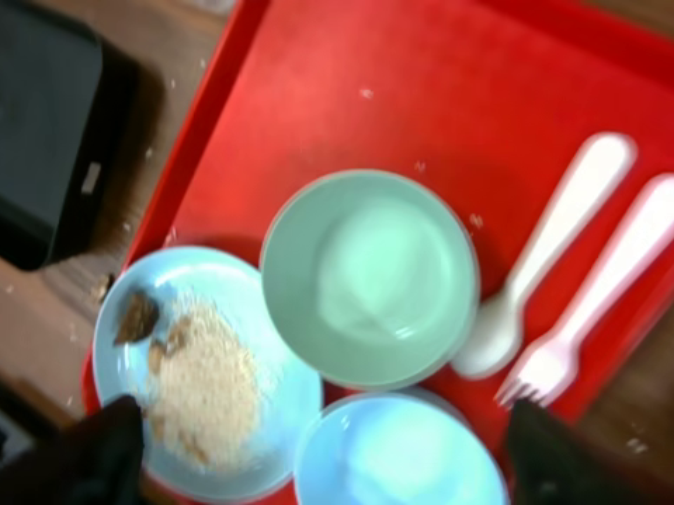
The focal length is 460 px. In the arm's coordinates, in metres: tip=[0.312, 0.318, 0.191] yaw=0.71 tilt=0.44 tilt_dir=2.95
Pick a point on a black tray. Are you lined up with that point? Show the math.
Black tray: at (9, 84)
Spot straight below the gripper: (415, 282)
Offset right in the image ≈ -0.334 m
Offset up in the image ≈ 0.147 m
Image right, in the arm's axes = (cos(yaw), sin(yaw)) = (cos(0.71), sin(0.71)) = (0.758, 0.652)
Image up, in the arm's axes = (-sin(yaw), cos(yaw)) = (-0.652, 0.758)
Move = offset right × image right + offset up × image up = -0.334 × (0.758, 0.652) + 0.147 × (-0.652, 0.758) = (-0.349, -0.106) m
Target = tip + move = (0.312, 0.318) + (-0.349, -0.106) = (-0.037, 0.212) m
Length of the move = √((-0.349)² + (-0.106)²) = 0.365 m
Lined up (within 0.02 m)? 0.365 ≥ 0.02, so no
